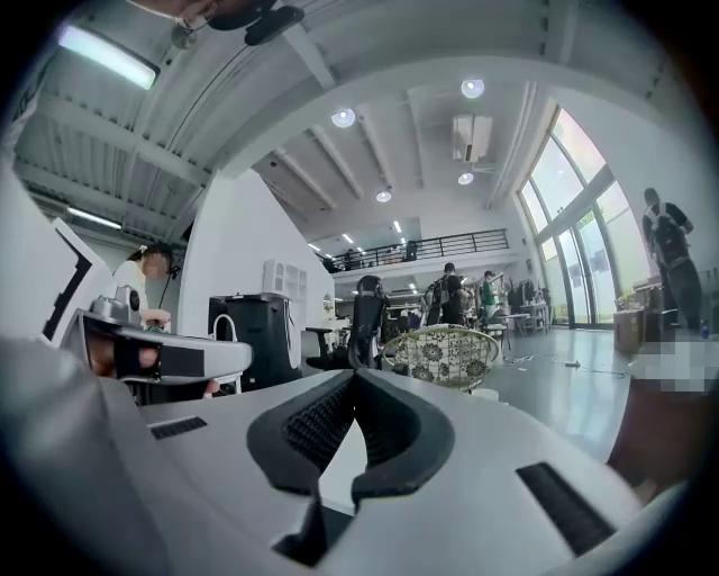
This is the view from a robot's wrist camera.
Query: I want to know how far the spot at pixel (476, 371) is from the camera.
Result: Approximately 539 millimeters.
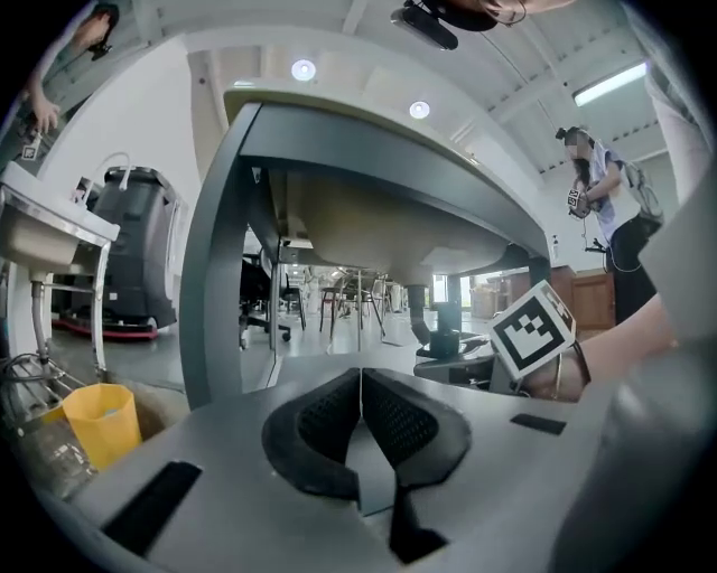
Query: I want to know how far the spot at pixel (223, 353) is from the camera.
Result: Approximately 103 millimeters.
